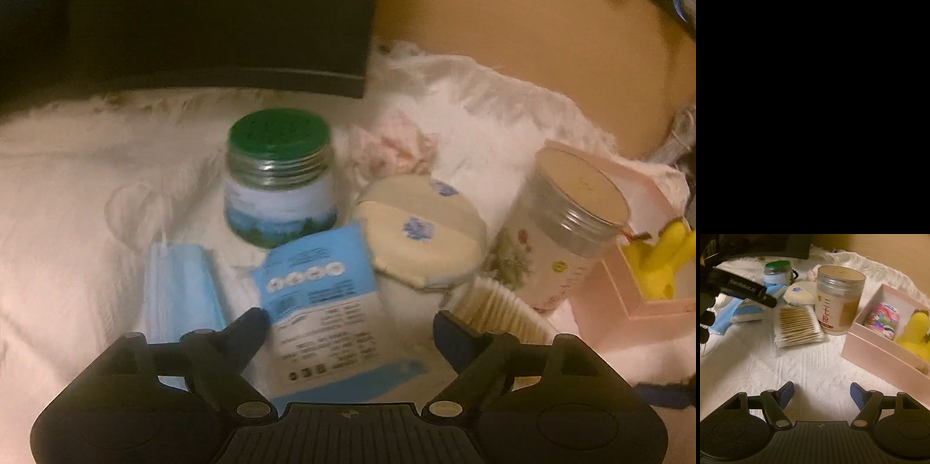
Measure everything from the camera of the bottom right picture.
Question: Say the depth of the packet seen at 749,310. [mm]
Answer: Roughly 213 mm.

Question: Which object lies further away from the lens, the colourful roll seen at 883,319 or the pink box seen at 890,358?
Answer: The colourful roll.

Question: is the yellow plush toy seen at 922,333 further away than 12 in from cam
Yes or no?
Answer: No.

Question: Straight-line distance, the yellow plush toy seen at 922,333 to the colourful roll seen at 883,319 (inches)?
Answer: Roughly 3.5 in.

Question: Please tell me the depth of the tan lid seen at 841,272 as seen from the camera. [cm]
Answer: Roughly 16.2 cm.

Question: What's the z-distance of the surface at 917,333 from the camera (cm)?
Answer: Roughly 14.2 cm.

